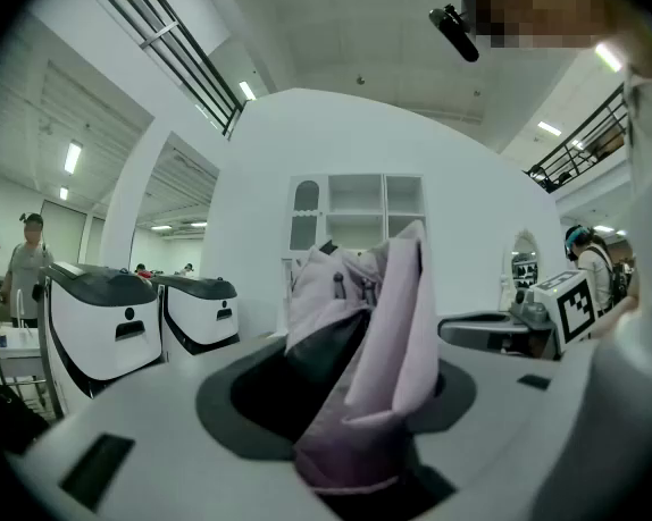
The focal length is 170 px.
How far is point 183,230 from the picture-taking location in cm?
423.1

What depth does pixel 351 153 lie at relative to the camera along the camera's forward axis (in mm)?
1399

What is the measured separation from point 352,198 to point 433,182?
70.9cm

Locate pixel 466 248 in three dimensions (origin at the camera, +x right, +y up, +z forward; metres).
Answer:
(1.089, 0.084, 1.099)

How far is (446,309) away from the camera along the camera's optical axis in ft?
3.590

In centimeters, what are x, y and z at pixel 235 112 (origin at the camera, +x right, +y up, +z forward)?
(-141.4, 222.8, 193.1)

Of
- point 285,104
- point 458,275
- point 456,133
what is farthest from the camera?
point 285,104

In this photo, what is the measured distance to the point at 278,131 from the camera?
1656mm

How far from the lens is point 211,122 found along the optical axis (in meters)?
1.600

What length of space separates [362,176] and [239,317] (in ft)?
5.174

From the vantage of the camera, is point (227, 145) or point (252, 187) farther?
point (227, 145)

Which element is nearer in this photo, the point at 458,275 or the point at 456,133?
the point at 458,275

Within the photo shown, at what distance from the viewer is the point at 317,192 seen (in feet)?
3.788

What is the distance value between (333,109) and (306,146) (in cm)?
64.3

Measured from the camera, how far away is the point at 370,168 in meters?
1.338

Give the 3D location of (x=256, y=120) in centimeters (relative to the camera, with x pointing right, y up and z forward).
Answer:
(-95.6, 184.7, 179.6)

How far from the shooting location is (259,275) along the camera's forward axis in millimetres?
1447

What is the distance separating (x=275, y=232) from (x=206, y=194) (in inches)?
96.84

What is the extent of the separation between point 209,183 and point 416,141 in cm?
303.4

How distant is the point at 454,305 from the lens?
1082 mm

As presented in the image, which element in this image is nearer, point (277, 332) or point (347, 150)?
point (277, 332)

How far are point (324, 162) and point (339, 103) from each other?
95.1cm

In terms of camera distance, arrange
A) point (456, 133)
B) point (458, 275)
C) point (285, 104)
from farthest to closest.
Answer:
point (285, 104) → point (456, 133) → point (458, 275)
